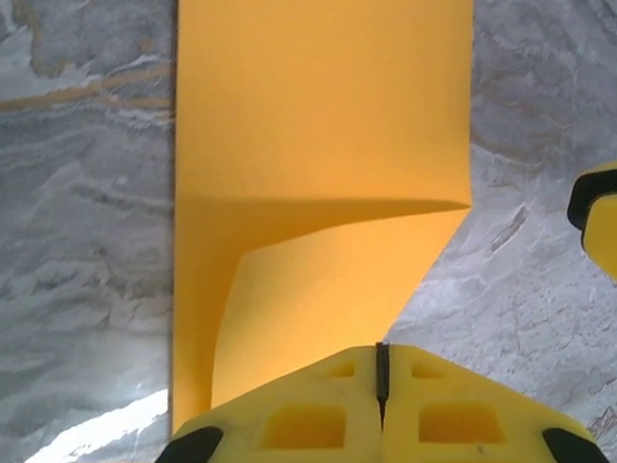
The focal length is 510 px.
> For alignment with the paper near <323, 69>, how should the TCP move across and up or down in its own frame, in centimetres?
Move the gripper 1.5 centimetres left and 4.2 centimetres up.
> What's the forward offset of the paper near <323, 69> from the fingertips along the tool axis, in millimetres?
63 millimetres.
